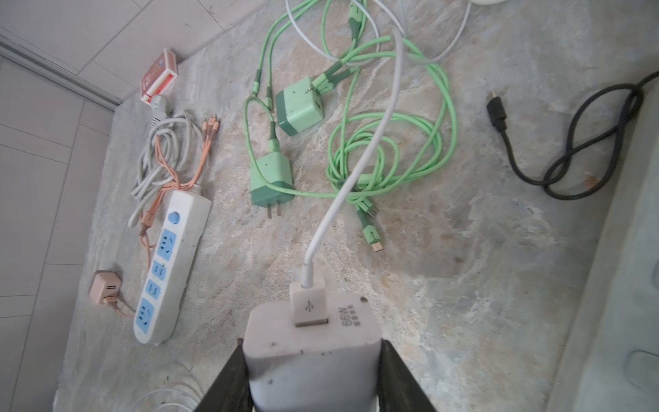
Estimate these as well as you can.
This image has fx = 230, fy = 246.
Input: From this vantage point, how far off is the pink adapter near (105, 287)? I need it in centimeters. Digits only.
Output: 38.3
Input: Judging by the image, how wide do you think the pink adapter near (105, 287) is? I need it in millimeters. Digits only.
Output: 43
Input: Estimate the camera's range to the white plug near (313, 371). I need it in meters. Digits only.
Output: 0.077
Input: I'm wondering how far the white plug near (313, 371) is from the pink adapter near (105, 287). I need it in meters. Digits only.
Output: 0.468
